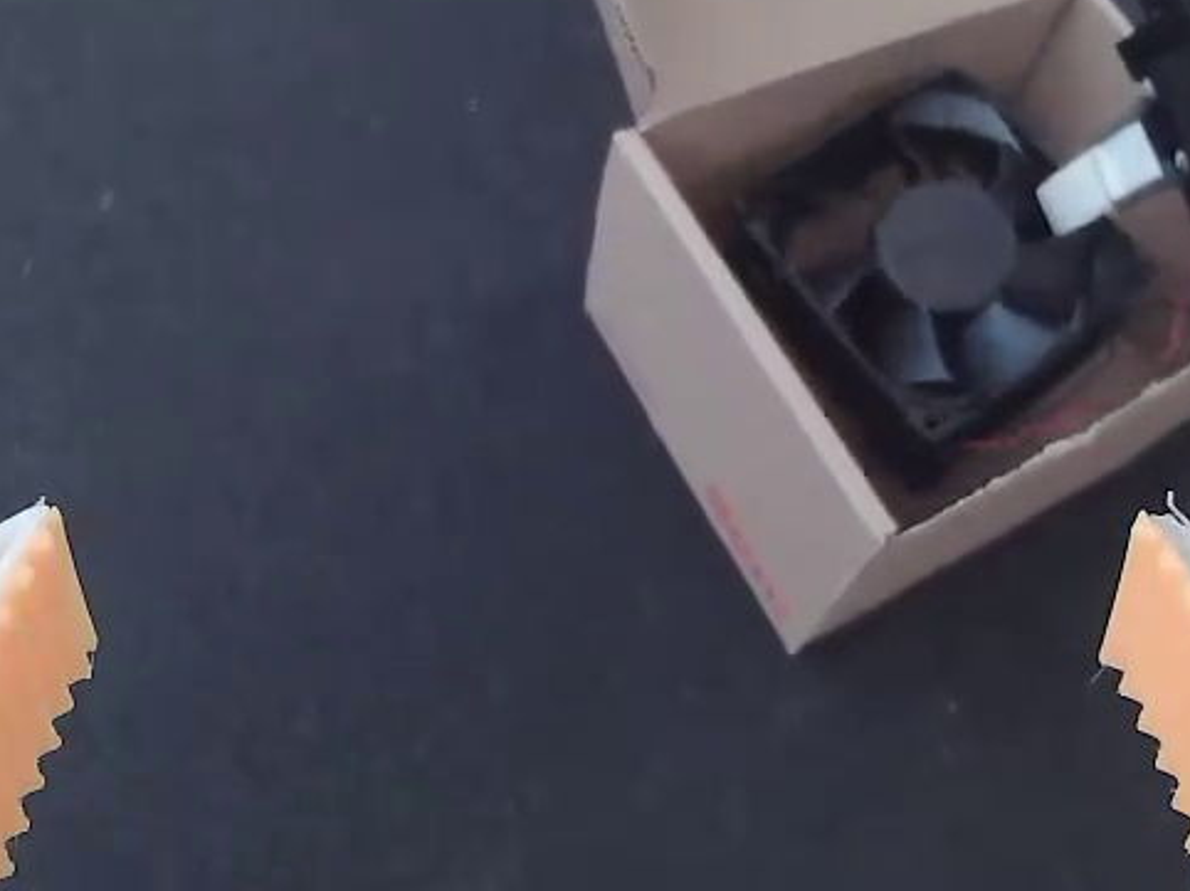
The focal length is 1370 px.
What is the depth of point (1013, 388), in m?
0.37
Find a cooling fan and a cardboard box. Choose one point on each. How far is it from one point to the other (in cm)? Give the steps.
Cooling fan: pixel (944, 243), depth: about 36.8 cm
Cardboard box: pixel (709, 359), depth: about 35.1 cm
Gap in the image plane: about 7.4 cm
Depth gap = 36.8 - 35.1 = 1.7 cm
Distance = sqrt(gap in the image plane^2 + depth gap^2) = sqrt(7.4^2 + 1.7^2) = 7.6 cm
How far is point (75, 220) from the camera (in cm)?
41.7
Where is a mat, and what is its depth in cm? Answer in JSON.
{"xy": [203, 201], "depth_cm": 42.7}
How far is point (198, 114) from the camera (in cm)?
44.4
